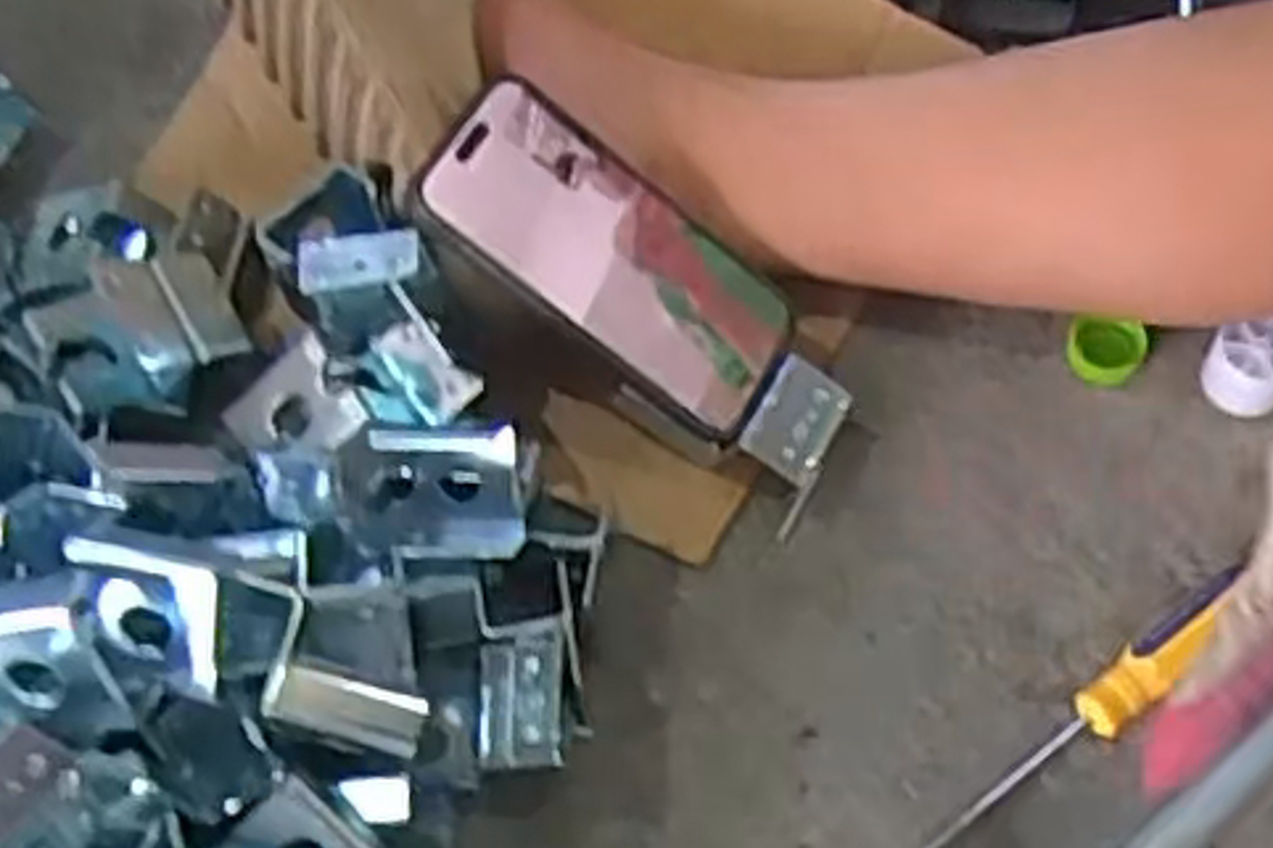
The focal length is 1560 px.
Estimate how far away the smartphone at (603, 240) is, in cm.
58.1
